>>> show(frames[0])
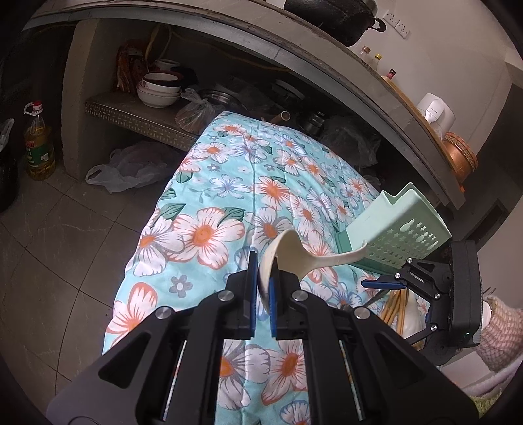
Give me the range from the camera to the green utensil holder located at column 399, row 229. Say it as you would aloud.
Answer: Two hundred twenty-one millimetres
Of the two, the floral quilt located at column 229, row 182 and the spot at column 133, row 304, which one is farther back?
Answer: The floral quilt located at column 229, row 182
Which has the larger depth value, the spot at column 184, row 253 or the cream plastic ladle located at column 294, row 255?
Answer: The spot at column 184, row 253
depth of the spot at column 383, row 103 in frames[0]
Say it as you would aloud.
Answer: Three hundred seventy-eight millimetres
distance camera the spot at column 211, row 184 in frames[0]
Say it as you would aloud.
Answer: Two hundred thirty-six millimetres
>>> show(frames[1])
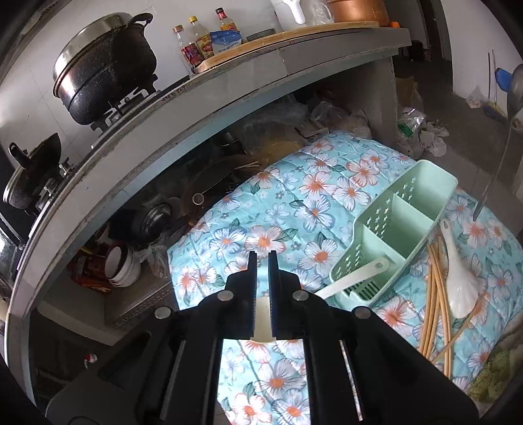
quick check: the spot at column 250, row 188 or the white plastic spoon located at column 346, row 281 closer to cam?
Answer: The white plastic spoon located at column 346, row 281
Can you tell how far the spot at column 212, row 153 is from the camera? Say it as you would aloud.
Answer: Seven hundred seventy-five millimetres
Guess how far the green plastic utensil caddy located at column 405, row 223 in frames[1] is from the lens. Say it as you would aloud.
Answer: One hundred ninety-six millimetres
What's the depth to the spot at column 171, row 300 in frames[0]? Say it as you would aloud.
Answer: One hundred twenty-three millimetres
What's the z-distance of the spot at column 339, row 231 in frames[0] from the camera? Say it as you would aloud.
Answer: Three hundred eight millimetres
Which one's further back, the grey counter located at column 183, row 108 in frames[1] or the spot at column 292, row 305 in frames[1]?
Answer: The grey counter located at column 183, row 108 in frames[1]
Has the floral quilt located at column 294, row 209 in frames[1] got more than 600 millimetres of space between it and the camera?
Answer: No
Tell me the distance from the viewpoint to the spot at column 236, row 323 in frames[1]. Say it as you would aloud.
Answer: Seventy millimetres
